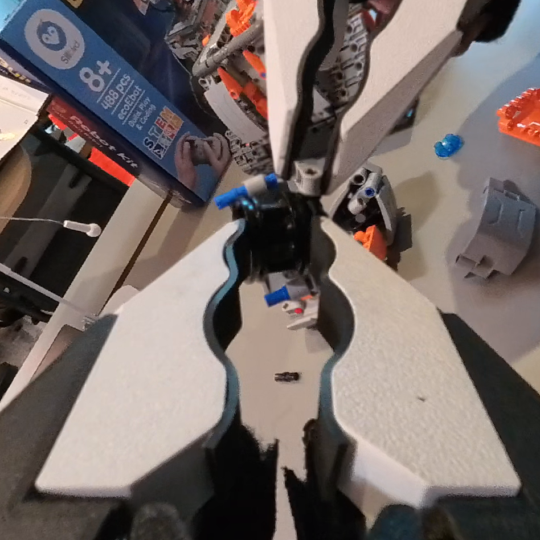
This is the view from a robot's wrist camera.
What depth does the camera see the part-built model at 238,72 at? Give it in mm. 336
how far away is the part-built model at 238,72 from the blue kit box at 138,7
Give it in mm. 164
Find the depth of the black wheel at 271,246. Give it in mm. 147
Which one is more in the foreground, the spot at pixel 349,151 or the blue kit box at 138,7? spot at pixel 349,151
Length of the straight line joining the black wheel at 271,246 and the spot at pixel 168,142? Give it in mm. 344
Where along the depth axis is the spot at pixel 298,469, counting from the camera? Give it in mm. 241
